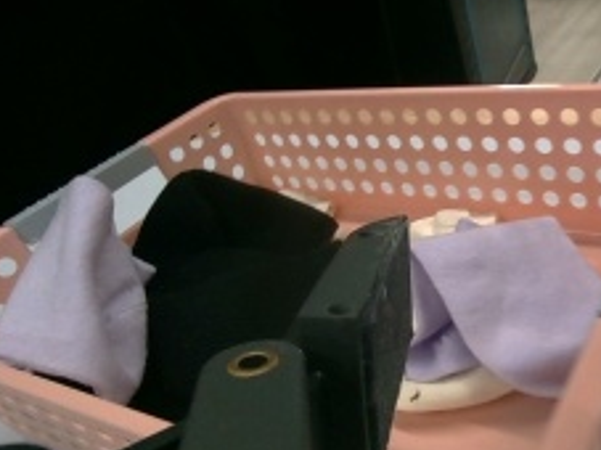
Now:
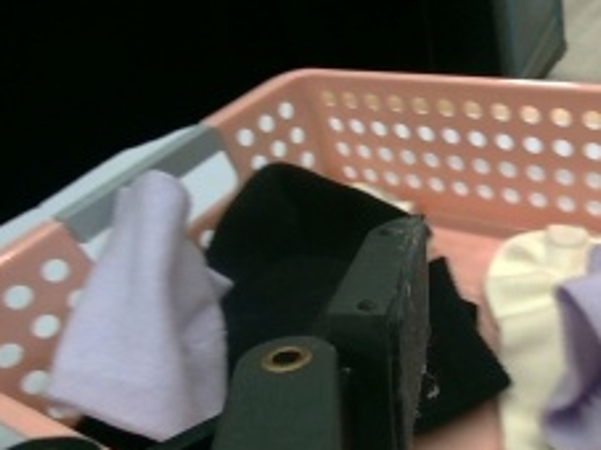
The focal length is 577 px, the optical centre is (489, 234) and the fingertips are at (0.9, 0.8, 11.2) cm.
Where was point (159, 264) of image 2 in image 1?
[81, 248]
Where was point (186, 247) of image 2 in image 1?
[112, 240]
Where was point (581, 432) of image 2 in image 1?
[430, 363]
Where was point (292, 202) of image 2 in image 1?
[209, 203]
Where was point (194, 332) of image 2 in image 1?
[117, 305]
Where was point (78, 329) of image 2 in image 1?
[18, 303]
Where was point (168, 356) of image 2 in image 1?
[87, 316]
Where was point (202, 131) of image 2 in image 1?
[136, 150]
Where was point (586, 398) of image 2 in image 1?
[437, 337]
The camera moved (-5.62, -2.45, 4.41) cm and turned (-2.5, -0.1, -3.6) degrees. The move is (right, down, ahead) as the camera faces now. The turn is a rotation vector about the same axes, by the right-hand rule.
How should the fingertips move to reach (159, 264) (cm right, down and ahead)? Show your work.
Match in image 1: (81, 248)
Lens distortion: small
Corrected for the turn = (81, 248) rotated by (2.5, 0.1, 3.6) degrees = (83, 197)
Disparity in x = 83 - 159 = -76 px
Pixels from centre = 83 - 489 = -406 px
Depth = (focal length * move right - pixels from centre * move ahead) / disparity = (577 * (-5.62) - (-406) * 4.41) / (-76) = (-3242.74 - (-1790.46)) / (-76) = -1452.28 / (-76) = 19.1 cm
Right of the camera = (x - centre x) * depth / focal length = (159 - 489) * 19.1 / 577 = -10.9 cm
Down from the camera = (y - centre y) * depth / focal length = (264 - 234) * 19.1 / 577 = 1.0 cm
From the fingertips = (right, down, depth) - fingertips = (-10.9, 1.0, 19.1) - (0.9, 0.8, 11.2) = (-11.8, 0.2, 7.9) cm
Between the fingers? no
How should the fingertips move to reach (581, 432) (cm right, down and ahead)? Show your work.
Match in image 1: (430, 363)
Lens distortion: small
Corrected for the turn = (430, 363) rotated by (2.5, 0.1, 3.6) degrees = (424, 333)
Disparity in x = 424 - 581 = -157 px
Pixels from centre = 424 - 489 = -65 px
Depth = (focal length * move right - pixels from centre * move ahead) / disparity = (577 * (-5.62) - (-65) * 4.41) / (-157) = (-3242.74 - (-286.65)) / (-157) = -2956.09 / (-157) = 18.8 cm
Right of the camera = (x - centre x) * depth / focal length = (581 - 489) * 18.8 / 577 = 3.0 cm
Down from the camera = (y - centre y) * depth / focal length = (432 - 234) * 18.8 / 577 = 6.5 cm
From the fingertips = (right, down, depth) - fingertips = (3.0, 6.5, 18.8) - (0.9, 0.8, 11.2) = (2.1, 5.7, 7.6) cm
Between the fingers? no
